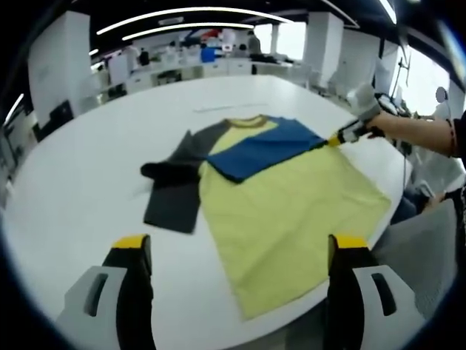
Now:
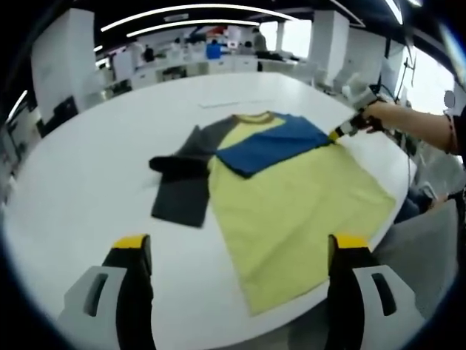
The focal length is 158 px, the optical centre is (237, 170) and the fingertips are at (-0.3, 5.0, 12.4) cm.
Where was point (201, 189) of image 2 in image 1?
[191, 195]
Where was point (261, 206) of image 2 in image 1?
[252, 211]
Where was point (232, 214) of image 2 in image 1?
[223, 219]
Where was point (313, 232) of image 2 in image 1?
[306, 236]
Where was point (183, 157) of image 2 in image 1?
[174, 163]
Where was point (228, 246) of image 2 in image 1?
[219, 252]
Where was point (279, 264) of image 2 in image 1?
[271, 269]
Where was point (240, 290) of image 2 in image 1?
[232, 295]
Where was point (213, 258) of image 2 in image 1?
[205, 263]
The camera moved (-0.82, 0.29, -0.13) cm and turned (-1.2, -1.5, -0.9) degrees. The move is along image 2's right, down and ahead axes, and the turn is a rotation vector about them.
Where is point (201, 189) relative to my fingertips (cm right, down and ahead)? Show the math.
Match in image 1: (191, 195)
Lens distortion: small
Corrected for the turn = (191, 195) rotated by (1.2, 1.5, 0.9) degrees = (195, 191)
Parallax in x = 195 - 201 = -6 px, too small to triangulate
Estimated depth ~ 25.2 cm
Right of the camera ~ -6.0 cm
Down from the camera ~ 3.1 cm
From the fingertips = (right, down, depth) - fingertips = (-6.0, 3.1, 25.2) - (-0.3, 5.0, 12.4) = (-5.7, -1.9, 12.8) cm
Would closing now pinch that exact spot? no
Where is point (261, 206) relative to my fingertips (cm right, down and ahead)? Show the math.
Match in image 1: (252, 211)
Lens distortion: small
Corrected for the turn = (252, 211) rotated by (1.2, 1.5, 0.9) degrees = (255, 208)
Parallax in x = 255 - 261 = -6 px, too small to triangulate
Estimated depth ~ 23.2 cm
Right of the camera ~ 3.6 cm
Down from the camera ~ 5.5 cm
From the fingertips = (right, down, depth) - fingertips = (3.6, 5.5, 23.2) - (-0.3, 5.0, 12.4) = (3.9, 0.5, 10.8) cm
Would closing now pinch that exact spot? no
